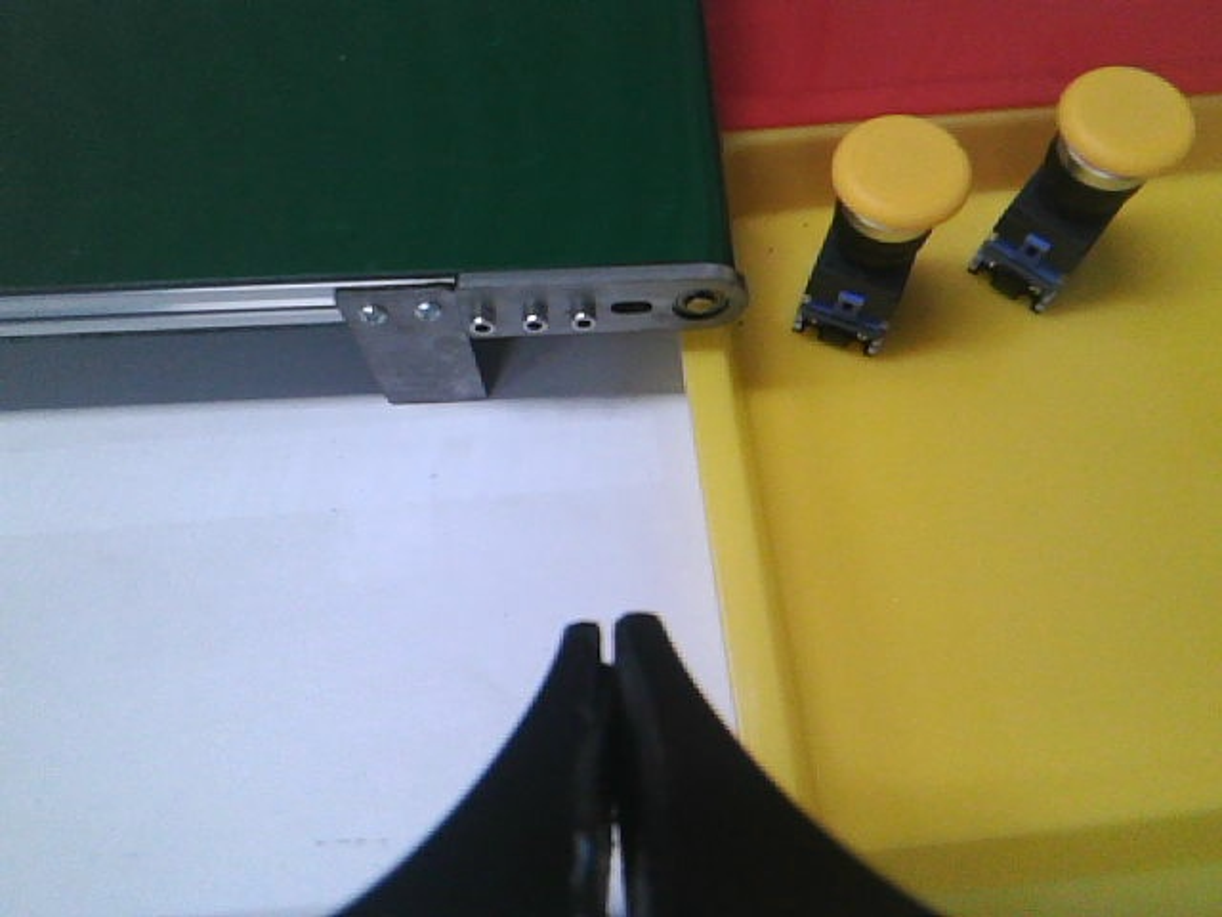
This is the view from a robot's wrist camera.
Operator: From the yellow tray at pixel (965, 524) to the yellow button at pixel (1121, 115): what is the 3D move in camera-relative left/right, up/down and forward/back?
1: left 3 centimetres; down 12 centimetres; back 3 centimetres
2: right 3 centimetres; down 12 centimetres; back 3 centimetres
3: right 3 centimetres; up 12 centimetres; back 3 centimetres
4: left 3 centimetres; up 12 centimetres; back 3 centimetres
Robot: 3
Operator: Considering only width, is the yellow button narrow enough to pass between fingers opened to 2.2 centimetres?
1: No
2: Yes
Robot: 1
